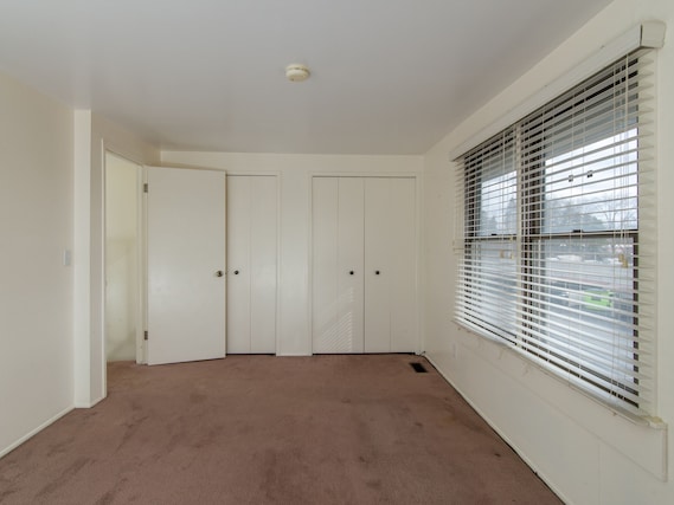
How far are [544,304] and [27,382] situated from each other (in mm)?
3147

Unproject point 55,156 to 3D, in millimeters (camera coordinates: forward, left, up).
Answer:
(2305, 1951, 665)

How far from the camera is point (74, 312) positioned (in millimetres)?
2485

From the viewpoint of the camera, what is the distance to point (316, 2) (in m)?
1.34

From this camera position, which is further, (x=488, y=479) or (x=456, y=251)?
(x=456, y=251)

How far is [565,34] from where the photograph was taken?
1.54 meters

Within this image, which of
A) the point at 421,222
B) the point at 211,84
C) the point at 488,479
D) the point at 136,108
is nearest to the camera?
the point at 488,479

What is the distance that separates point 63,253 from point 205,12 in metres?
2.00

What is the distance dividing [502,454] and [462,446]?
0.22 metres

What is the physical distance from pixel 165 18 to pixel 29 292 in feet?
6.14

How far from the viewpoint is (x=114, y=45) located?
5.44 ft

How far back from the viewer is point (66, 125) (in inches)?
95.1

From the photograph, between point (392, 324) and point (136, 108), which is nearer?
point (136, 108)

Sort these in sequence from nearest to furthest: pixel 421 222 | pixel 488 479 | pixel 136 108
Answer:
pixel 488 479
pixel 136 108
pixel 421 222

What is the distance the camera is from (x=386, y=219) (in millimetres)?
3738

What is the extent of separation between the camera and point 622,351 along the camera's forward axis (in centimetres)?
128

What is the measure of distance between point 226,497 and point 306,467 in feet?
1.38

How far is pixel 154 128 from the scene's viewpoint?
2886 millimetres

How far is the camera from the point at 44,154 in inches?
87.4

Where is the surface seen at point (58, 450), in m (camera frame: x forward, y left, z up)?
(2.00, 1.67, -1.19)

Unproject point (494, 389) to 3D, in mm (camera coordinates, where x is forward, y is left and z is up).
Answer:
(2181, -1056, -918)

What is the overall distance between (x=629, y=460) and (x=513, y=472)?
0.67 m

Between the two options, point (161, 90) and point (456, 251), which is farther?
point (456, 251)
